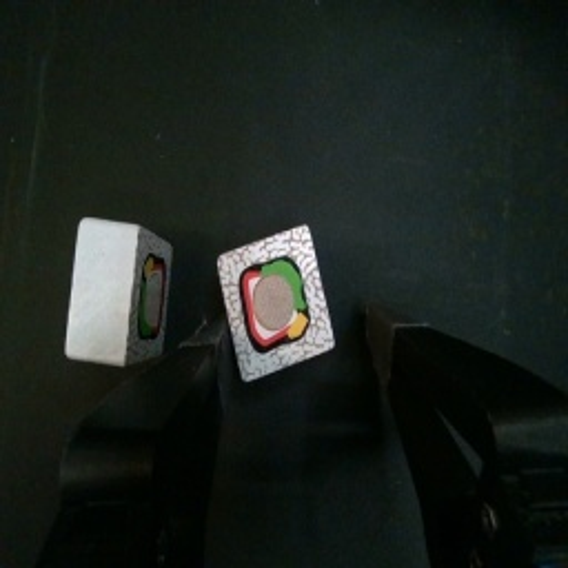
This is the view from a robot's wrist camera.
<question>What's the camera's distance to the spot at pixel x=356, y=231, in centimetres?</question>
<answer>16.4</answer>
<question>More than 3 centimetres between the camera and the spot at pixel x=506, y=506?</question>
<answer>Yes</answer>
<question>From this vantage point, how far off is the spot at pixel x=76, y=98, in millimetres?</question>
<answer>163</answer>
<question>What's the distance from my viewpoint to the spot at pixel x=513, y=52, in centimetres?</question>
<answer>17.6</answer>
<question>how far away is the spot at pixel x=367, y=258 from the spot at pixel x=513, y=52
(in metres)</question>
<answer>0.112</answer>
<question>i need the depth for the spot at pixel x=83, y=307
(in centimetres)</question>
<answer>11.9</answer>
